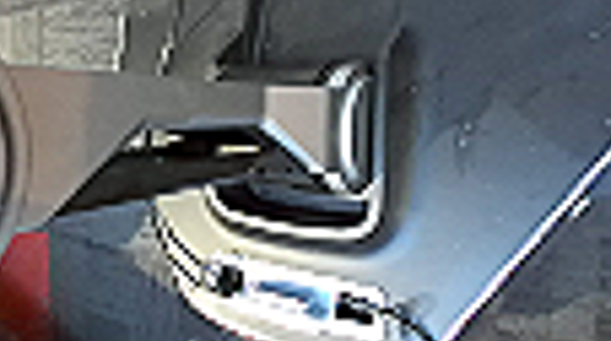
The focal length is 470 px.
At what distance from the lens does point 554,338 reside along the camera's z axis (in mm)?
720

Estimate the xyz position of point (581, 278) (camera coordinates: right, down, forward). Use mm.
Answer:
(377, 148, 689)

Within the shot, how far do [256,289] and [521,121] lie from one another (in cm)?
32.1

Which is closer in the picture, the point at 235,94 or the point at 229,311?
the point at 235,94

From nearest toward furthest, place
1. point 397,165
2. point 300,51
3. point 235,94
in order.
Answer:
point 235,94 → point 397,165 → point 300,51

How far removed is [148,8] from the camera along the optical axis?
0.654m

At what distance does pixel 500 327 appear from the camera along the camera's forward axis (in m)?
0.748

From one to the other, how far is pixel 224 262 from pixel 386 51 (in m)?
0.309

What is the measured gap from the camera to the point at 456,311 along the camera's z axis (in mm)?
453

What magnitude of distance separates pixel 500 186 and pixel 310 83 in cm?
19.2

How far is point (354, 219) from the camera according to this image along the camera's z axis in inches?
19.39

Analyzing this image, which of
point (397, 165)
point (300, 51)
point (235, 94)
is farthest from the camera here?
point (300, 51)

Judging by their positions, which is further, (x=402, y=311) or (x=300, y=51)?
(x=300, y=51)

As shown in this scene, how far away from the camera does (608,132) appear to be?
40.1 centimetres

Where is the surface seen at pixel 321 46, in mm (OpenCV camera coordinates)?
(18, -146, 549)

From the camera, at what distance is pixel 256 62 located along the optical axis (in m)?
0.583

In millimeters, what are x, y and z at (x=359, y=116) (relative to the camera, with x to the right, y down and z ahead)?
(48, -50, 434)

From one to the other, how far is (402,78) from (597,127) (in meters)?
0.168

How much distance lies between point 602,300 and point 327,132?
514 millimetres

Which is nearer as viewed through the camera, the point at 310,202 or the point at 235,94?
the point at 235,94

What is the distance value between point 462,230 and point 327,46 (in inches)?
9.85

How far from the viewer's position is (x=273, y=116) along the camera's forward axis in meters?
0.360

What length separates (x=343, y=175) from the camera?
0.437 meters
